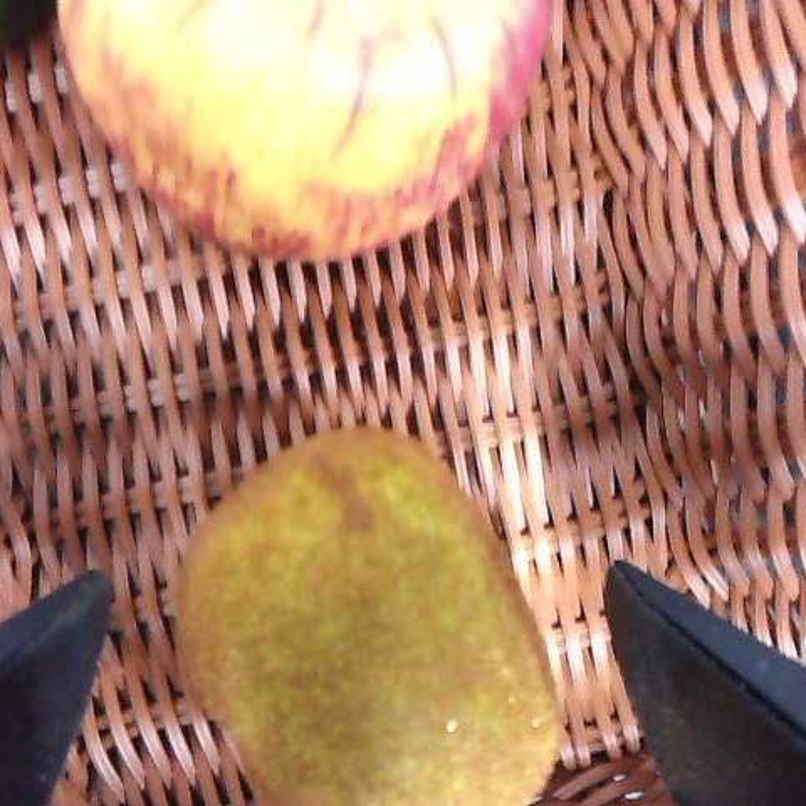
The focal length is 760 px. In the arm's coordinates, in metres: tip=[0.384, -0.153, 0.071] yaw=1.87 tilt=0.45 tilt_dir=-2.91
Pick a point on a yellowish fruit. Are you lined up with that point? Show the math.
Yellowish fruit: pixel (365, 623)
Going straight down, the gripper lands at: (366, 587)
Gap right in the picture ≈ -0.001 m
Gap up in the picture ≈ -0.003 m
Picture right, in the arm's axes = (cos(yaw), sin(yaw)) = (cos(1.87), sin(1.87)) = (-0.295, 0.956)
Picture up, in the arm's axes = (-sin(yaw), cos(yaw)) = (-0.956, -0.295)
Move = gap right × picture right + gap up × picture up = -0.001 × (-0.295, 0.956) + (-0.003) × (-0.956, -0.295) = (0.003, 0.000) m
Goal = tip + move = (0.384, -0.153) + (0.003, 0.000) = (0.387, -0.153) m
Length of the move = √(0.003² + 0.000²) = 0.003 m
Lined up (within 0.02 m)? 0.003 < 0.02, so yes
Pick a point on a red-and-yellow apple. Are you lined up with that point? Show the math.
Red-and-yellow apple: pixel (306, 101)
Going straight down, the gripper lands at: (366, 587)
Gap right in the picture ≈ -0.007 m
Gap up in the picture ≈ 0.064 m
Picture right, in the arm's axes = (cos(yaw), sin(yaw)) = (cos(1.87), sin(1.87)) = (-0.295, 0.956)
Picture up, in the arm's axes = (-sin(yaw), cos(yaw)) = (-0.956, -0.295)
Move = gap right × picture right + gap up × picture up = -0.007 × (-0.295, 0.956) + 0.064 × (-0.956, -0.295) = (-0.059, -0.026) m
Goal = tip + move = (0.384, -0.153) + (-0.059, -0.026) = (0.325, -0.179) m
Length of the move = √((-0.059)² + (-0.026)²) = 0.064 m
Lined up (within 0.02 m)? 0.064 ≥ 0.02, so no
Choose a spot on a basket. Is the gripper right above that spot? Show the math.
Basket: pixel (684, 336)
Going straight down, the gripper lands at: (366, 587)
Gap right in the picture ≈ 0.063 m
Gap up in the picture ≈ 0.044 m
Picture right, in the arm's axes = (cos(yaw), sin(yaw)) = (cos(1.87), sin(1.87)) = (-0.295, 0.956)
Picture up, in the arm's axes = (-sin(yaw), cos(yaw)) = (-0.956, -0.295)
Move = gap right × picture right + gap up × picture up = 0.063 × (-0.295, 0.956) + 0.044 × (-0.956, -0.295) = (-0.061, 0.047) m
Goal = tip + move = (0.384, -0.153) + (-0.061, 0.047) = (0.323, -0.106) m
Length of the move = √((-0.061)² + 0.047²) = 0.077 m
Lined up (within 0.02 m)? 0.077 ≥ 0.02, so no
